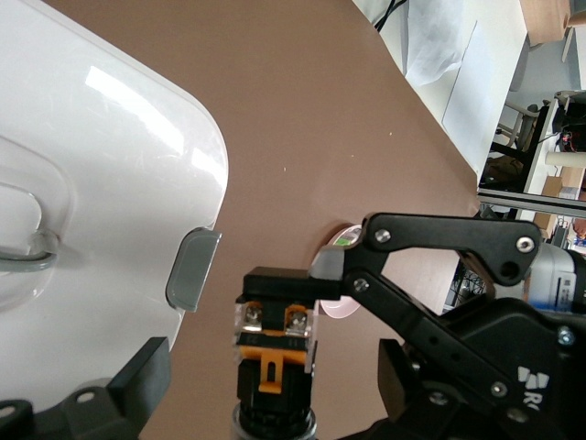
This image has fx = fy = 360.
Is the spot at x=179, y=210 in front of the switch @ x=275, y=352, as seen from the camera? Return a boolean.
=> false
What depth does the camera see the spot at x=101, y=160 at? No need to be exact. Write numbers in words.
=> twenty-one centimetres
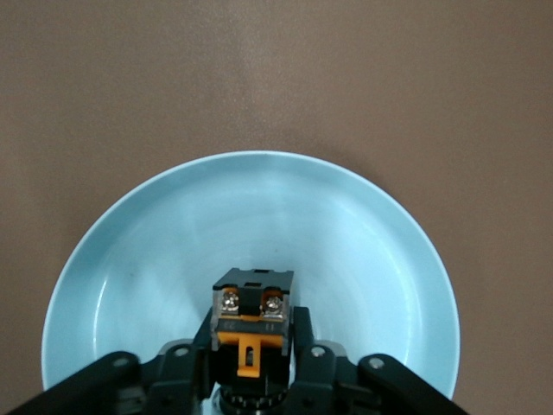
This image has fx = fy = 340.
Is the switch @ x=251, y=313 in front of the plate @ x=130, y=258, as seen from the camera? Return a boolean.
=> true
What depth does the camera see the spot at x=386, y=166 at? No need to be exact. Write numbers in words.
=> seventeen centimetres
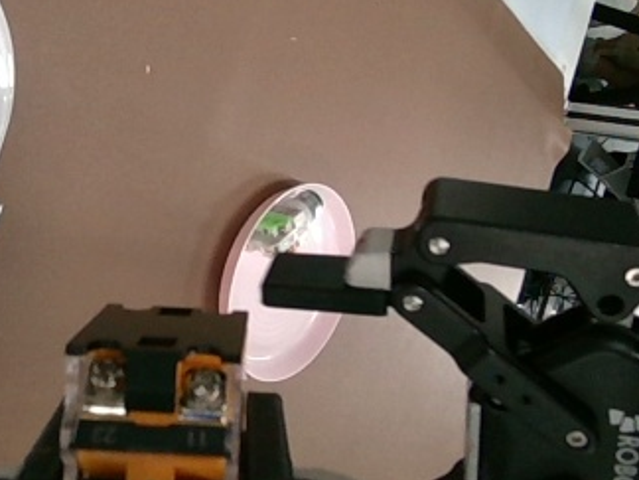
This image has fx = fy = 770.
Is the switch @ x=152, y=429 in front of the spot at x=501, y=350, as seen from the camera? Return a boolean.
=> true
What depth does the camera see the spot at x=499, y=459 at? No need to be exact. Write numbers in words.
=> twenty-three centimetres
